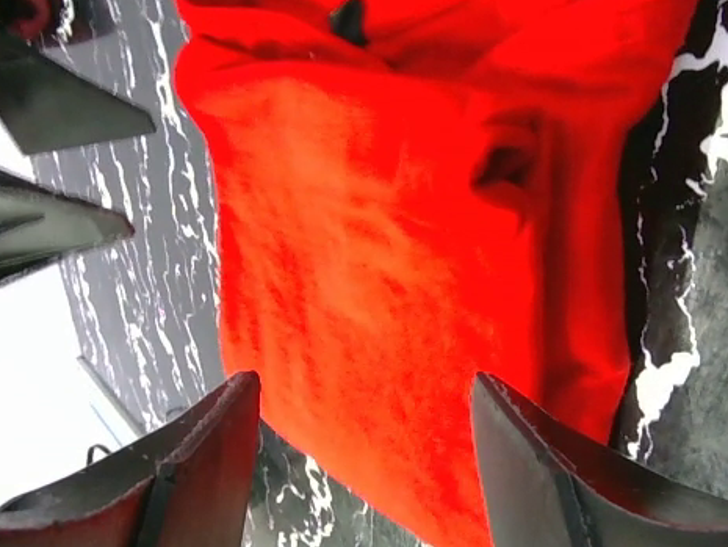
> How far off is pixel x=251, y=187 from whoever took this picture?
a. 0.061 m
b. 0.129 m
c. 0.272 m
c. 0.272 m
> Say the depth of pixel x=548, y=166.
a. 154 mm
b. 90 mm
a. 154 mm
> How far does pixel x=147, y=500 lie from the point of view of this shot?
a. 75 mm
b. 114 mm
a. 75 mm
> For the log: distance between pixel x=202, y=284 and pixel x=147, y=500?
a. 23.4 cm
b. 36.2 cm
b. 36.2 cm
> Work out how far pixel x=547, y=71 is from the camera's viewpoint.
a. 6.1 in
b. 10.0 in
a. 6.1 in
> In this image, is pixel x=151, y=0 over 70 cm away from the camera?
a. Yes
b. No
b. No
